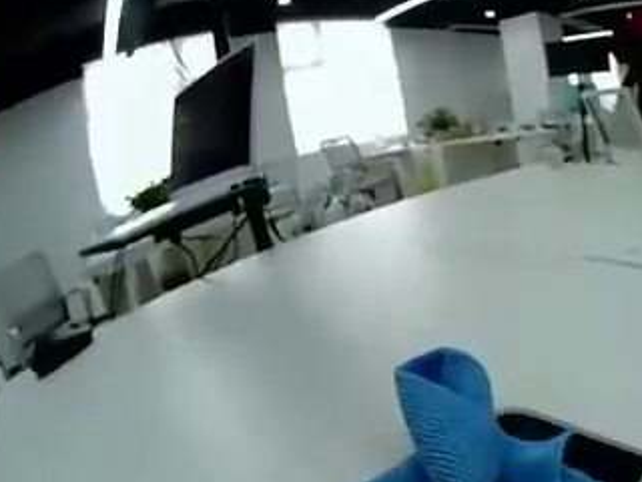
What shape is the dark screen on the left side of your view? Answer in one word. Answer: Rectangular
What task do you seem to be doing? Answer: Unclear; no task is evident
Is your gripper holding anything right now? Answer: No, I can't see anything held in my gripper.
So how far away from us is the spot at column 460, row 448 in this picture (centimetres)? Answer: 10.5 cm
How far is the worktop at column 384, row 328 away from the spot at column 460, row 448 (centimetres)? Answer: 17.6 cm
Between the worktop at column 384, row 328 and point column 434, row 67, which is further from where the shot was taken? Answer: point column 434, row 67
